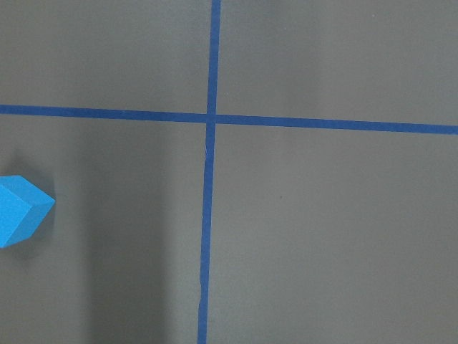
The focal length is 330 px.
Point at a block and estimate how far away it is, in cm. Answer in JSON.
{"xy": [24, 204], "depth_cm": 31.4}
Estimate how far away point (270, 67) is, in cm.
37.1
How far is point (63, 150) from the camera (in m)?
0.363
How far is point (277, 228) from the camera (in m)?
0.377
